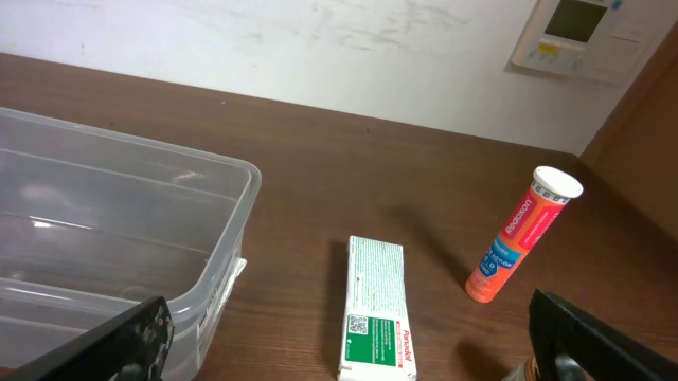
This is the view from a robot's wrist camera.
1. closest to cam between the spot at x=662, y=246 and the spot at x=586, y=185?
The spot at x=662, y=246
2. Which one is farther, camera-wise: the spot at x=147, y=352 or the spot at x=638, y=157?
The spot at x=638, y=157
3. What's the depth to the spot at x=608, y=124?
646 mm
